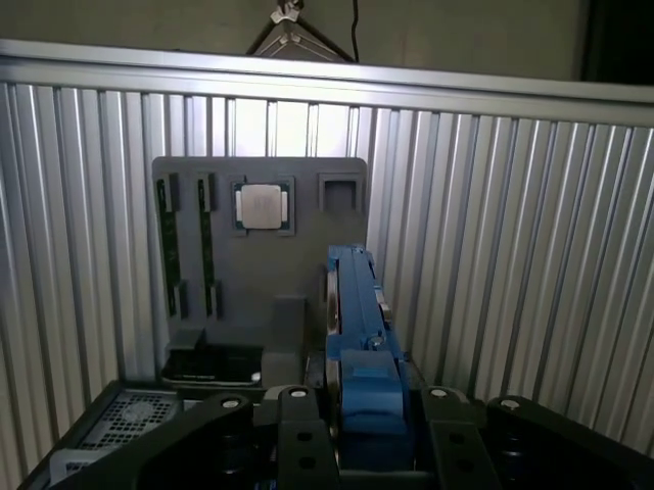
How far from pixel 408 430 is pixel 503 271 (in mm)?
353

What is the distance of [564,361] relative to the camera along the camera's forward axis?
0.458 metres

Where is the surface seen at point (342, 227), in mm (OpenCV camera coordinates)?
(15, -23, 403)

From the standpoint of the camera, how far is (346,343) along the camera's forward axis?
0.148 m

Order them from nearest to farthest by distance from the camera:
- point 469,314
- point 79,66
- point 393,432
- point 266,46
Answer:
1. point 393,432
2. point 79,66
3. point 469,314
4. point 266,46

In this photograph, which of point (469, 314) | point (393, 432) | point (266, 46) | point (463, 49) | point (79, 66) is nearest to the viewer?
point (393, 432)

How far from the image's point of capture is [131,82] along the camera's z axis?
0.369 metres

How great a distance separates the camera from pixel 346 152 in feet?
1.284

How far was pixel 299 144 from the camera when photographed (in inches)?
15.26

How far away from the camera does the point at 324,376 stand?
13.4 centimetres

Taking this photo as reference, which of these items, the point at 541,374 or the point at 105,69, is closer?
the point at 105,69

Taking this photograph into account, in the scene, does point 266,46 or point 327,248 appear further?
point 266,46

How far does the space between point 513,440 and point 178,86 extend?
38.2cm

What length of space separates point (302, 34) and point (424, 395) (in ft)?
2.973

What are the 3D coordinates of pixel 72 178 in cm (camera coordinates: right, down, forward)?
(-25.0, -7.0, 39.0)

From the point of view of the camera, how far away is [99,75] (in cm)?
36.7

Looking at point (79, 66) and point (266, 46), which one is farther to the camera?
point (266, 46)

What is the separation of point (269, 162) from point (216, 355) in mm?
193

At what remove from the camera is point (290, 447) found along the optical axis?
85 millimetres

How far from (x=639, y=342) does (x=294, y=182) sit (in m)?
0.428

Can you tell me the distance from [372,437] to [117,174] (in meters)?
0.372

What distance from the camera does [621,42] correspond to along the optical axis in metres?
0.945

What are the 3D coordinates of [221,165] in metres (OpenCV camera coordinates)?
(-0.101, -0.080, 0.383)
